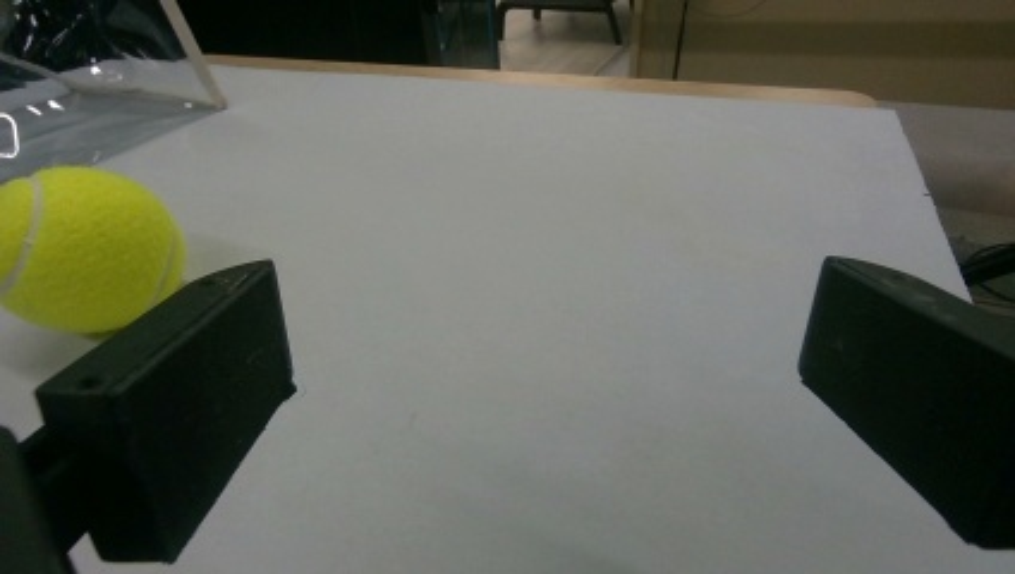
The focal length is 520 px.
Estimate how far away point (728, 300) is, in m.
0.205
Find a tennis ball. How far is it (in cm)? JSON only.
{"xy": [94, 252], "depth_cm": 18.7}
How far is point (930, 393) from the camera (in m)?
0.067
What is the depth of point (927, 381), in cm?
6.8
